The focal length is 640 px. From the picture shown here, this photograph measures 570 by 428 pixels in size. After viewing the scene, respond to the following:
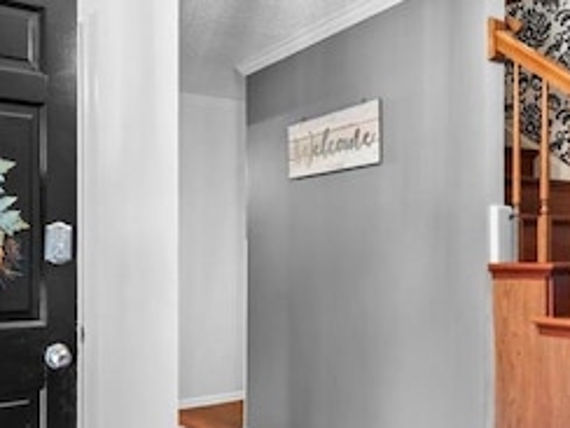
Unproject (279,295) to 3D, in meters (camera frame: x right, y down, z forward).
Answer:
(-0.04, 0.51, 3.86)

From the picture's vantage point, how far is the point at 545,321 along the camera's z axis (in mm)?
2345

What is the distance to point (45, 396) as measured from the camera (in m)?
1.90

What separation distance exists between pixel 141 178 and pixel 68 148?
0.51 meters

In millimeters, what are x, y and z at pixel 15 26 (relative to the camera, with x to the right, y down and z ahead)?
(-805, -545, 1963)

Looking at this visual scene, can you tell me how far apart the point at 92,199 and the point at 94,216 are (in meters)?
0.06

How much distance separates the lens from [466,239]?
2699 millimetres

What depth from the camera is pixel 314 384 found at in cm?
352

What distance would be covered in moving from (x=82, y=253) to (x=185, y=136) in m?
2.97

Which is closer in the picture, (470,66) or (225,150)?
(470,66)

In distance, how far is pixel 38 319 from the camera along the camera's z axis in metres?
1.92

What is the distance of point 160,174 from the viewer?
255 centimetres

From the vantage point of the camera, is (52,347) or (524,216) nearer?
(52,347)

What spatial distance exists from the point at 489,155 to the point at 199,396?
3.42 m

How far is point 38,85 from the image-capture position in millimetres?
1964

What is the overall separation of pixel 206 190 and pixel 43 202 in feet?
11.1

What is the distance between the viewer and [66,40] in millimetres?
2033

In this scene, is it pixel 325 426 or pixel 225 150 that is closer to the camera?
pixel 325 426

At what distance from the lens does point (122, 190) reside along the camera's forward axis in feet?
8.04

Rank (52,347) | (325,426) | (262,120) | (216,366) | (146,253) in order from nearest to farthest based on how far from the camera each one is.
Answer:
(52,347), (146,253), (325,426), (262,120), (216,366)

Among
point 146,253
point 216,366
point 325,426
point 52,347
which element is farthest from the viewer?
point 216,366

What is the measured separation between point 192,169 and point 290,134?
1645 mm

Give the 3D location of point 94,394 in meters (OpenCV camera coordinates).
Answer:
(-0.71, 0.68, 2.33)
